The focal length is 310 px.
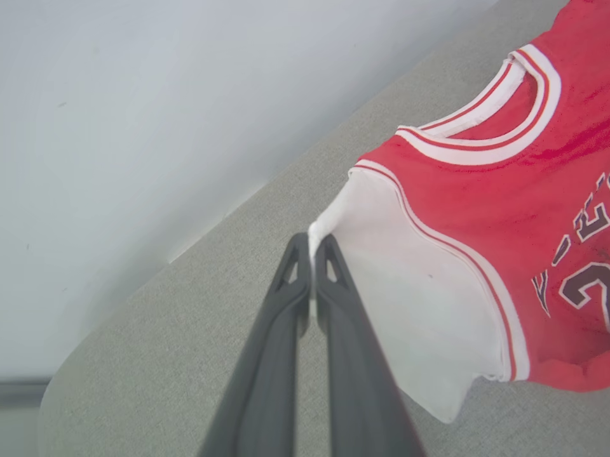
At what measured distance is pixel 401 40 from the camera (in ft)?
1.845

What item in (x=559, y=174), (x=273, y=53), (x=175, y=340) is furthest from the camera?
(x=273, y=53)

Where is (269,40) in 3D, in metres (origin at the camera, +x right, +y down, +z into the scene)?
(-0.053, -0.279, 0.451)

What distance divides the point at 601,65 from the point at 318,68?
0.388m

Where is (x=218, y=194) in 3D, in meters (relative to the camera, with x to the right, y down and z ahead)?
(-0.151, -0.060, 0.551)

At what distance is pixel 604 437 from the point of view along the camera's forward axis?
20.9cm

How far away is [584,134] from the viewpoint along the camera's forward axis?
264 mm

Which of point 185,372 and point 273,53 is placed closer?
point 185,372

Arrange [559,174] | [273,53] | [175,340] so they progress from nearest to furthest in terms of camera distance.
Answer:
[559,174]
[175,340]
[273,53]

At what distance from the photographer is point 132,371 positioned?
0.343 m

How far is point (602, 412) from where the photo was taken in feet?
0.703

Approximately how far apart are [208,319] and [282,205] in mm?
152

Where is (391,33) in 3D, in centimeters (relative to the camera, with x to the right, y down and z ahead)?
(15.7, -35.9, 54.1)

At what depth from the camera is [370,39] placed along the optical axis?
1.744 ft

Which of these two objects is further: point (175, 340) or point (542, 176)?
point (175, 340)

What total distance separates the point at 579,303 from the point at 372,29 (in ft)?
1.687

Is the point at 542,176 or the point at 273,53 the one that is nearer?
the point at 542,176

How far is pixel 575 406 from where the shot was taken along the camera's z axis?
220 mm

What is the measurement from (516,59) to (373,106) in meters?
0.173

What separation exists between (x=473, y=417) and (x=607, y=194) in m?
0.231

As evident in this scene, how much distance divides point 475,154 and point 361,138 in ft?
0.483

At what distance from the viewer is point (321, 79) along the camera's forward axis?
21.18 inches

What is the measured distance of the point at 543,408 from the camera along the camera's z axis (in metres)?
0.225
